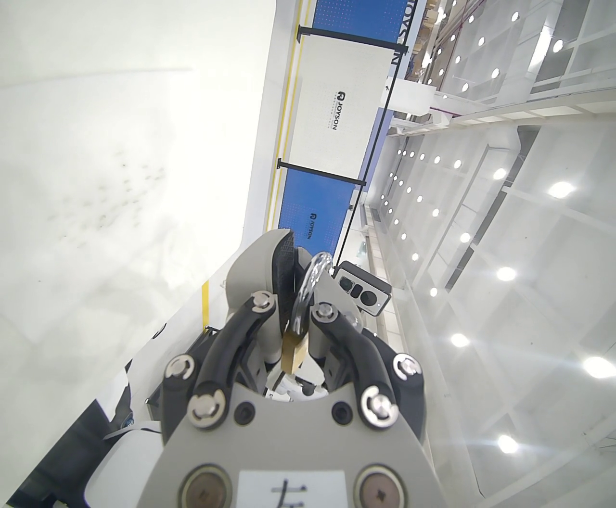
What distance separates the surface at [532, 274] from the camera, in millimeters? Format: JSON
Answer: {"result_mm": 6678}
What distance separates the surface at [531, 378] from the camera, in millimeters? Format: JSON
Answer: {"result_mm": 5907}
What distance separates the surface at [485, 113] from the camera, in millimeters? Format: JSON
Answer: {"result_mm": 7521}
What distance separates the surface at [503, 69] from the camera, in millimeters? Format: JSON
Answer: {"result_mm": 7643}
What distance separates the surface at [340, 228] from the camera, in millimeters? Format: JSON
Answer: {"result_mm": 3250}
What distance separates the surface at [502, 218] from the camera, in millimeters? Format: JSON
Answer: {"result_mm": 7856}
